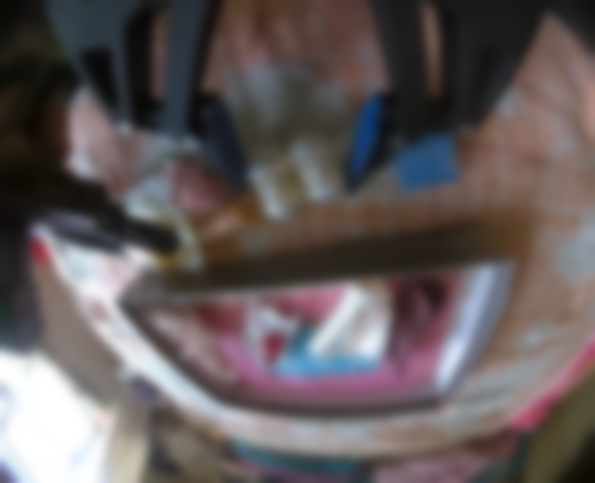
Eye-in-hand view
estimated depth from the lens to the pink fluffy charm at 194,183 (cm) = 11.2
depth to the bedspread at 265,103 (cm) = 10.7
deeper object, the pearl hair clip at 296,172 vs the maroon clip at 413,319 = maroon clip
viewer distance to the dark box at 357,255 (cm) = 12.1
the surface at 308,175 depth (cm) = 10.1
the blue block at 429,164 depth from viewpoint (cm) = 8.5
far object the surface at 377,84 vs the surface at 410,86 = surface at 377,84
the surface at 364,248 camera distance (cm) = 12.5
